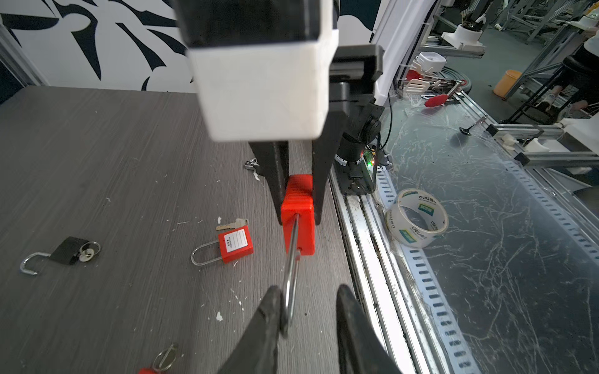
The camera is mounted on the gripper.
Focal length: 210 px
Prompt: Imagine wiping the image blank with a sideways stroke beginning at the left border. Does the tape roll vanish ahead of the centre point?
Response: no

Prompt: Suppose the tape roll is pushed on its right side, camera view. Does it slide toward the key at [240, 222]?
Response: yes

